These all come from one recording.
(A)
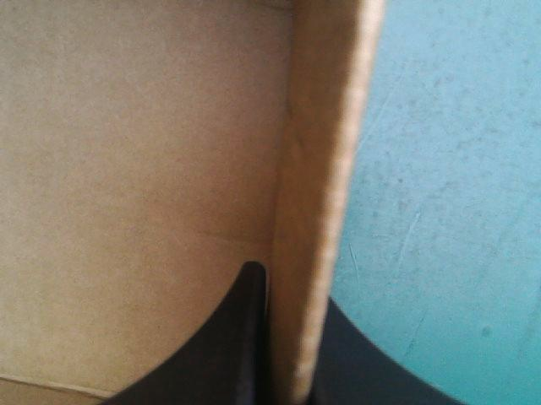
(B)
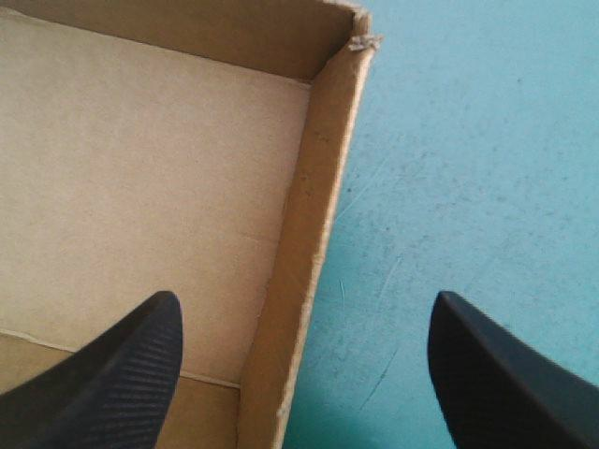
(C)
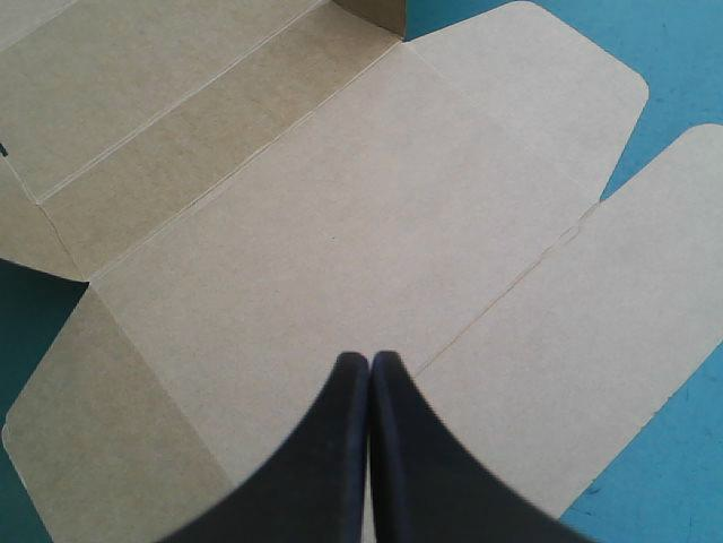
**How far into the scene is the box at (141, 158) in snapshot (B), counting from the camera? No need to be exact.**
262 millimeters

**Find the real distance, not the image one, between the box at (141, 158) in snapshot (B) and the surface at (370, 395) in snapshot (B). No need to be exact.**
186 millimeters

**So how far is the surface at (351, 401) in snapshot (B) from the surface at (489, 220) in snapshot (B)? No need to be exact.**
130 millimeters

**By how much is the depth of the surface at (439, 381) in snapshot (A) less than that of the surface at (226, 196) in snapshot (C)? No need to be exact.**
172 millimeters

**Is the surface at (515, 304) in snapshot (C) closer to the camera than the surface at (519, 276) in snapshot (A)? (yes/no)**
no

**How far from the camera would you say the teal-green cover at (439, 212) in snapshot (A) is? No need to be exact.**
201 millimeters

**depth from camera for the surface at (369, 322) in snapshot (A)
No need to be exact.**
209 millimeters

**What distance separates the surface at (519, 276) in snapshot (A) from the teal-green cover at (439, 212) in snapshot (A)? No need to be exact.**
50 millimeters

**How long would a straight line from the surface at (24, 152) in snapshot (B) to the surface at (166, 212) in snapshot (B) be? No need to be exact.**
85 millimeters

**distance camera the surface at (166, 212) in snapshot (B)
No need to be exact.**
261 millimeters

